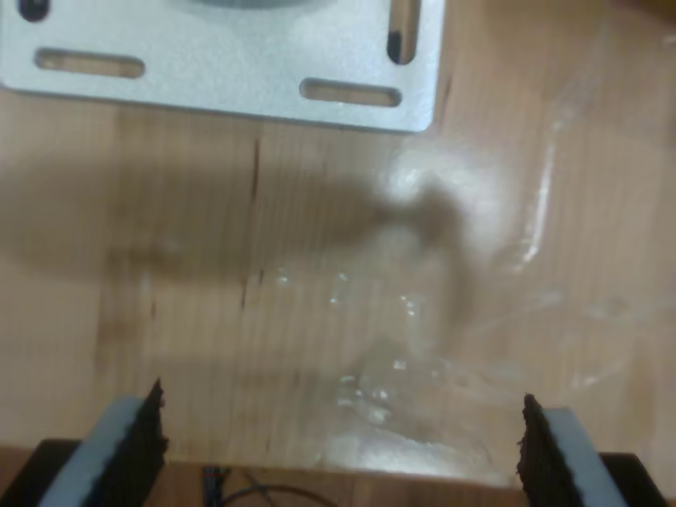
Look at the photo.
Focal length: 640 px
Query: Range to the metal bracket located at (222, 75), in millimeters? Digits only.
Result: 189
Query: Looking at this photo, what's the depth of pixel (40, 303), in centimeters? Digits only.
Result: 19.5
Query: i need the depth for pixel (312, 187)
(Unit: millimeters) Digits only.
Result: 200
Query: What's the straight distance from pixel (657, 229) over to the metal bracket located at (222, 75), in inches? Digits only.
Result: 5.8
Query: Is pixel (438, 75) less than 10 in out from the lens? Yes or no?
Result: yes
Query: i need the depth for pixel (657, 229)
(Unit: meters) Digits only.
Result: 0.214
